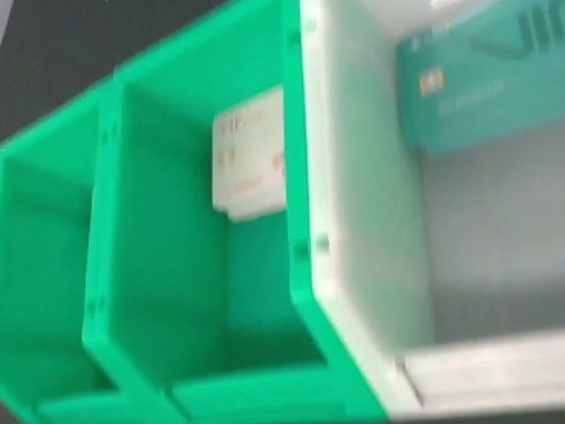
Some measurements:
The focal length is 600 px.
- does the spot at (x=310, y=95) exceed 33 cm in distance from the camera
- No.
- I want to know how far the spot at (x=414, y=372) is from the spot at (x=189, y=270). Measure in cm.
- 14 cm.
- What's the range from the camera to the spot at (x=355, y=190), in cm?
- 22 cm.
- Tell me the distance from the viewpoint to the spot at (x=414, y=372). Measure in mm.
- 205 mm.
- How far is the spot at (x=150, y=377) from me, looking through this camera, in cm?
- 27 cm.
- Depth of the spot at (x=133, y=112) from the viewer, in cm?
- 31 cm.
